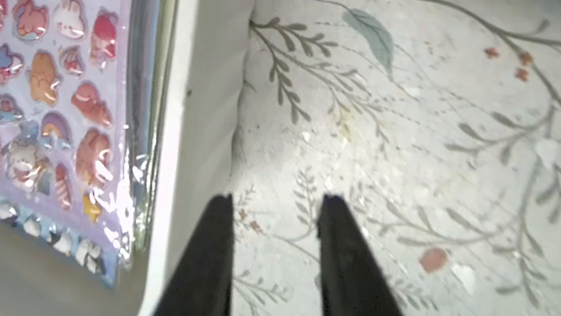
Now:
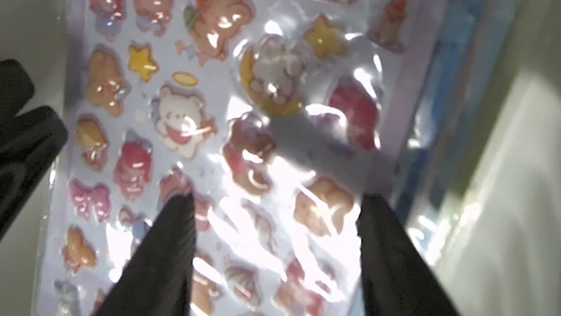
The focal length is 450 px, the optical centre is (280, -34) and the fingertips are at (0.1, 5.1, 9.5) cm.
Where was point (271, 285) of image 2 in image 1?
[87, 50]
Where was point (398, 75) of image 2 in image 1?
out of view
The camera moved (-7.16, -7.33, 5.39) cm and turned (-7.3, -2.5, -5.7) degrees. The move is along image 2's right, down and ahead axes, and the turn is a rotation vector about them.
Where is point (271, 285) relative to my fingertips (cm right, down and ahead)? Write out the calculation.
Match in image 1: (87, 50)
Lens distortion: small
Without the rotation = (87, 50) rotated by (7.3, 2.5, 5.7) degrees = (108, -27)
Parallax in y = -27 − 285 = -312 px
Pixels from centre = -27 − (-34) = 7 px
Depth = (focal length × move down − pixels from centre × move ahead) ÷ parallax = (450 × (-7.33) − 7 × 5.39) ÷ (-312) = (-3298.5 − 37.73) ÷ (-312) = -3336.23 ÷ (-312) = 10.7 cm
Right of the camera ≈ -0.2 cm
Down from the camera ≈ 7.1 cm
Offset = (right, down, depth) − fingertips = (-0.2, 7.1, 10.7) − (0.1, 5.1, 9.5) = (-0.3, 2.0, 1.2) cm
Is that point where the fingertips would close? no
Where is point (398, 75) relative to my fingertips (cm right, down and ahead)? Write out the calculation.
Match in image 1: out of view, so can't triangulate
Estimated depth ≈ 9.0 cm
Right of the camera ≈ 2.4 cm
Down from the camera ≈ 2.0 cm
Offset = (right, down, depth) − fingertips = (2.4, 2.0, 9.0) − (0.1, 5.1, 9.5) = (2.3, -3.1, -0.5) cm
Is that point where the fingertips would close? no
